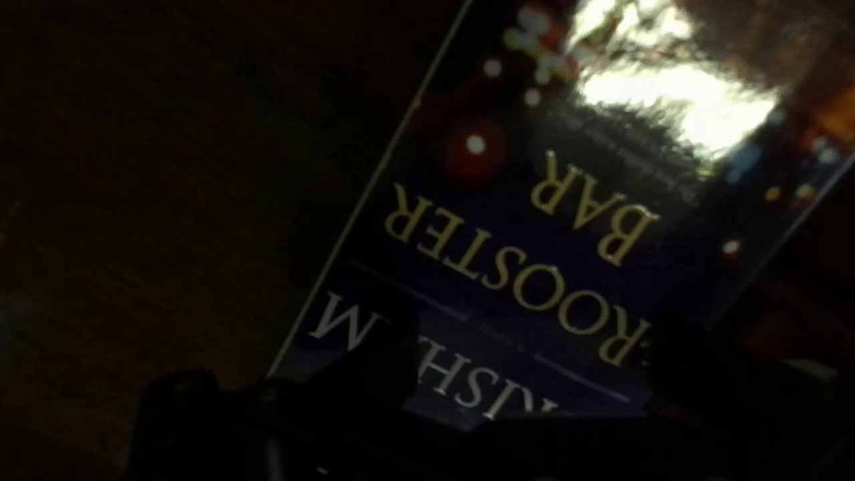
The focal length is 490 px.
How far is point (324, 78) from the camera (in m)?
0.14
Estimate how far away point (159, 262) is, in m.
0.16
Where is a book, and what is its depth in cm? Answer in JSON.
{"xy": [618, 151], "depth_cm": 12.0}
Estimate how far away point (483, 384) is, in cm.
14.0
